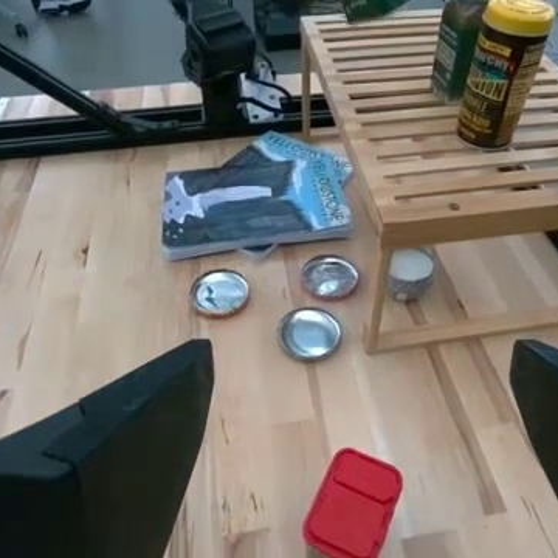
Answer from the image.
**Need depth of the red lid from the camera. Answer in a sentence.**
The image puts the red lid at a depth of 0.301 m.

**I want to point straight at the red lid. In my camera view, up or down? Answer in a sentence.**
Pointing the TCP at the red lid means moving it in the image down.

